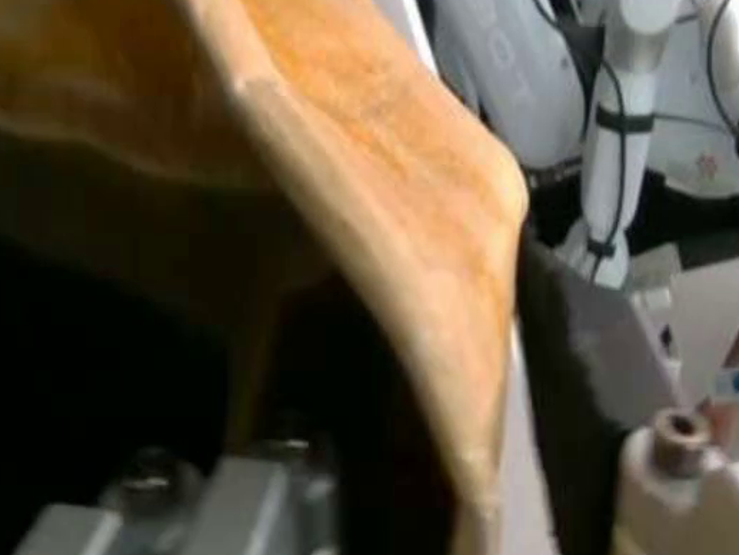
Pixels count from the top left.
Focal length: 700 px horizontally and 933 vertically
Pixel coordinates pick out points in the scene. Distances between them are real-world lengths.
- Euclidean the spot at 686,89–the spot at 565,90: 18 cm
- Euclidean the spot at 716,72–the spot at 559,135: 24 cm
- Euclidean the spot at 625,95–the spot at 671,30: 8 cm
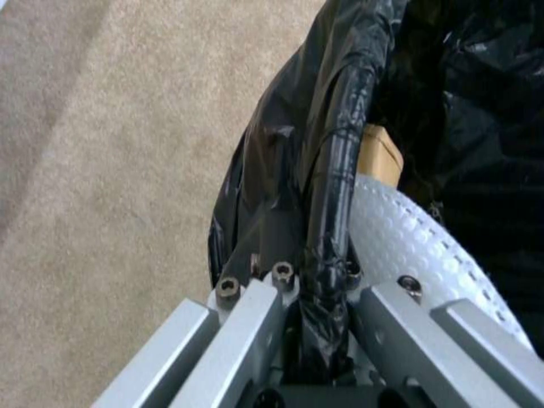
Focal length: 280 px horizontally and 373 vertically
- Euclidean the spot at 454,334–the spot at 151,17: 64 cm
- Euclidean the spot at 484,337–the spot at 94,184: 49 cm
- Euclidean the spot at 64,255–the spot at 147,177: 15 cm
